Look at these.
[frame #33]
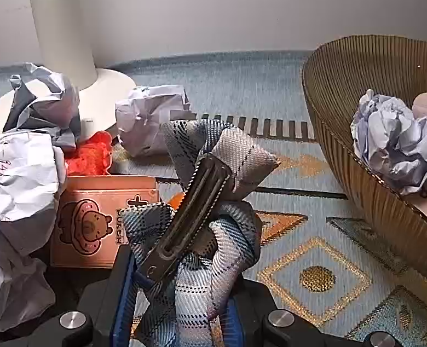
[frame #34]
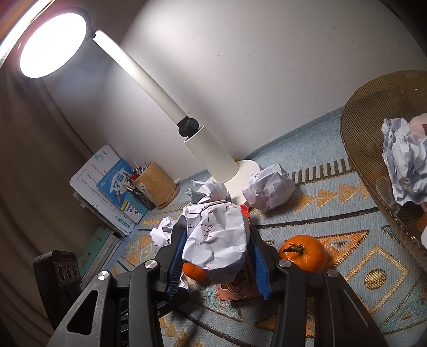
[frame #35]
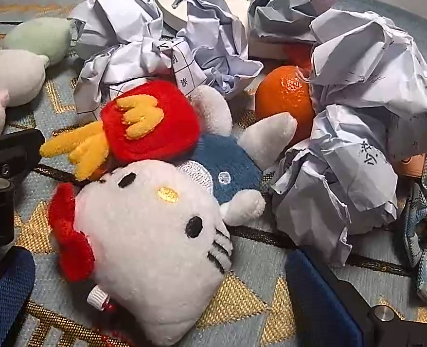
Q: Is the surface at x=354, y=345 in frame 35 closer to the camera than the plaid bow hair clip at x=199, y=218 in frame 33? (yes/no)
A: yes
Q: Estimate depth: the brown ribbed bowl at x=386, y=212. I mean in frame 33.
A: roughly 11.9 centimeters
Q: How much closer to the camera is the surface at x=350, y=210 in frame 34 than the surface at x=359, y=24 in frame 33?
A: 17.6 centimeters
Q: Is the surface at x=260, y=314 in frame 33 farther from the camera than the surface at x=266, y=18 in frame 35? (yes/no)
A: no
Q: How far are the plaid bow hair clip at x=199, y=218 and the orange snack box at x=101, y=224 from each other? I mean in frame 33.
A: roughly 8.0 centimeters
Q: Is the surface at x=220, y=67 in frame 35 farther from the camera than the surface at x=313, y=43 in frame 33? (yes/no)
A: no
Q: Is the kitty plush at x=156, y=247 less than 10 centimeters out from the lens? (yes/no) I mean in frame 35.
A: yes
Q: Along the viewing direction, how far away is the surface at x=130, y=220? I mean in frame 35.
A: roughly 8.0 centimeters
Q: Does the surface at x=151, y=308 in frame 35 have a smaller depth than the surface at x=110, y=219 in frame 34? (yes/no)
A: yes
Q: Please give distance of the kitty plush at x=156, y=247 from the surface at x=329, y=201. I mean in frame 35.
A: roughly 6.1 centimeters
